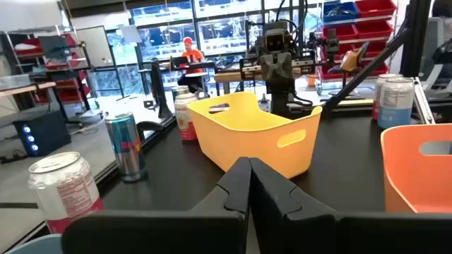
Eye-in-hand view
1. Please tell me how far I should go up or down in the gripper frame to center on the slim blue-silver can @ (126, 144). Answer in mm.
124 millimetres down.
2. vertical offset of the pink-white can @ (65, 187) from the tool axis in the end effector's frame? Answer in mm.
105 millimetres down.
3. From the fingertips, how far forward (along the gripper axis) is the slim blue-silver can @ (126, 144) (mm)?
Approx. 311 millimetres.
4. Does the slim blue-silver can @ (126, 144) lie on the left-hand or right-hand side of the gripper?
Left.
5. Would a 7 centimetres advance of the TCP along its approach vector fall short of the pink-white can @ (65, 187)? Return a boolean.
True
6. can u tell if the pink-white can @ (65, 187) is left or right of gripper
Left.
